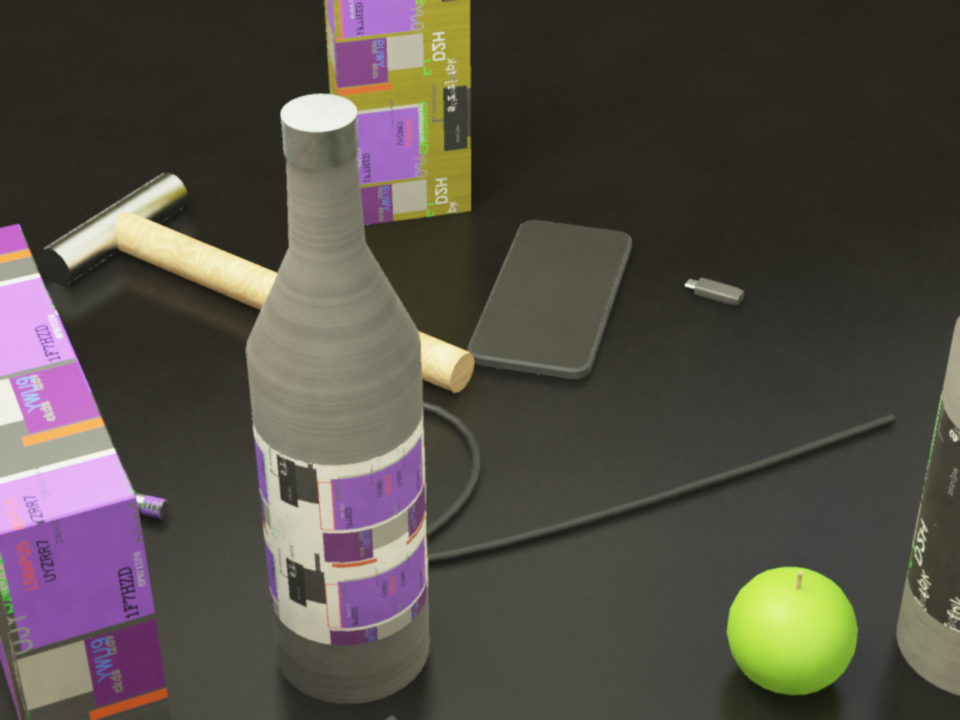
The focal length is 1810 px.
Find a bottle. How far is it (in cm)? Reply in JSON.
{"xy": [339, 433], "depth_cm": 76.6}
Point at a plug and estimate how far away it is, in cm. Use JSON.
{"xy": [716, 291], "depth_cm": 112.9}
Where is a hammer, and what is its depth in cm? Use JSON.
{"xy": [199, 263], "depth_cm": 113.0}
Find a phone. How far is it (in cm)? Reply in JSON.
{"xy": [551, 300], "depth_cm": 112.0}
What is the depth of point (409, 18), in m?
1.120
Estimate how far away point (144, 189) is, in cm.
119.0
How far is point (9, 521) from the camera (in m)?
0.689
